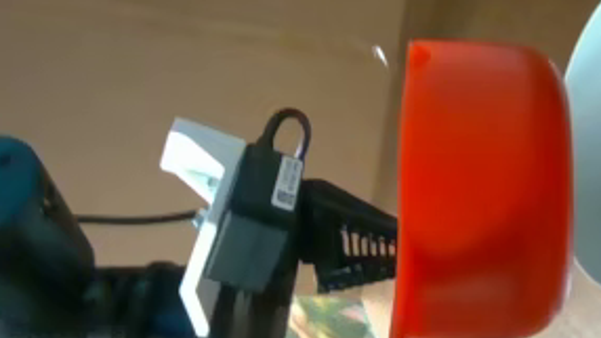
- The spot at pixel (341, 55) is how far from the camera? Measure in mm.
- 1048mm.
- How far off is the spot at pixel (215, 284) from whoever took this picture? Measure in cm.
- 27.8cm.
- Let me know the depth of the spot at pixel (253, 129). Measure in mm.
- 1069mm.
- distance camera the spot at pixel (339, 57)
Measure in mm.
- 1049mm.
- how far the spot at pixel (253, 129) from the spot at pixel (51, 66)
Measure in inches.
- 11.5in.
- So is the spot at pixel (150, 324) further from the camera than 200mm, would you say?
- Yep.
